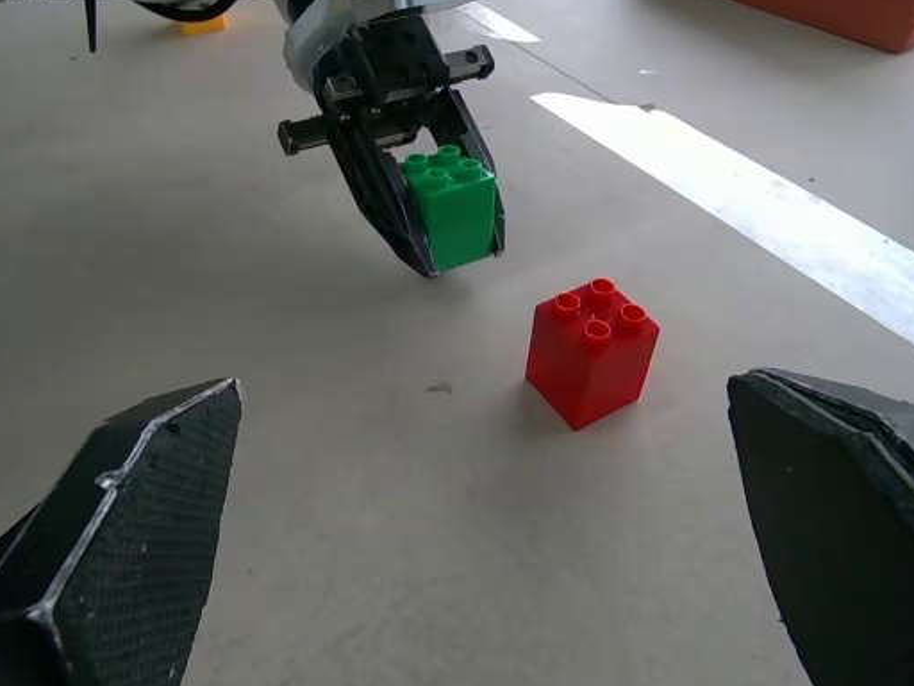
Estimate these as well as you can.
### After rotating the image 360 degrees, does the red cube seen at <593, 338> appear to the left of the green cube seen at <450, 184>?
no

### A pointer held at the red cube seen at <593, 338> should indicate the green cube seen at <450, 184>. Which way in the image does it aim horizontally, left or right?
left

### With image rows numbered from the top starting at zero, is the row number of the green cube seen at <450, 184> smaller than that of the red cube seen at <593, 338>?
yes

